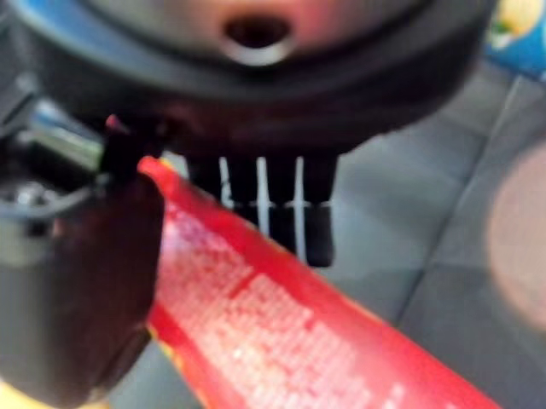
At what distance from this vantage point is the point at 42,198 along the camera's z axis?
0.160 ft

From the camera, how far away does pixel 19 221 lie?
0.152 feet

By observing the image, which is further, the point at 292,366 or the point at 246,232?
the point at 246,232

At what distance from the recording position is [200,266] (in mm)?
84

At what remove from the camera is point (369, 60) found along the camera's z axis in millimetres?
46

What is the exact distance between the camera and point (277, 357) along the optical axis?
71 mm

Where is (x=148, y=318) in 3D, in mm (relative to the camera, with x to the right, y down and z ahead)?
(-39, 33, 82)

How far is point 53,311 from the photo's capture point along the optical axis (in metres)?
0.053

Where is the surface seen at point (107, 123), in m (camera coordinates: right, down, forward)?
(-0.034, -0.018, 0.053)

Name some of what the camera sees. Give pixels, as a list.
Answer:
- red can [281, 342]

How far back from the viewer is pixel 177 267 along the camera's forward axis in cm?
8.5

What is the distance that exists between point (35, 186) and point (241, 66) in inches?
1.81

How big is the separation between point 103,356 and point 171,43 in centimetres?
7.5

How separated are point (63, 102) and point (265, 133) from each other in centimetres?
4.0

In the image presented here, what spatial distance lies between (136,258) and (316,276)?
5.5 centimetres

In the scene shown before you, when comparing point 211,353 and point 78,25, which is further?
point 211,353

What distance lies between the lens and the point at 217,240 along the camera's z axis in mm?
87
